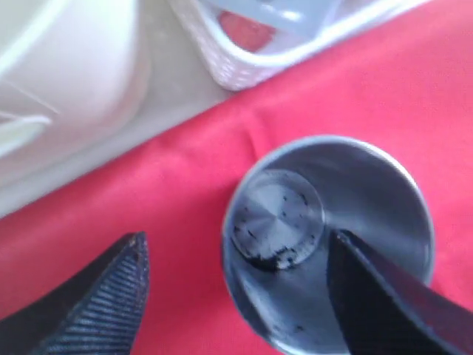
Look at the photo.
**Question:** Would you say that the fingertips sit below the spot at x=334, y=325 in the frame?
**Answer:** No.

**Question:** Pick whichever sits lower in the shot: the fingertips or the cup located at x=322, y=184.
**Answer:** In the shot, the fingertips appear lower than the cup located at x=322, y=184.

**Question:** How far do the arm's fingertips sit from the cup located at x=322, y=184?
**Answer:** The gap from the gripper tips to the cup located at x=322, y=184 is around 8.2 cm.

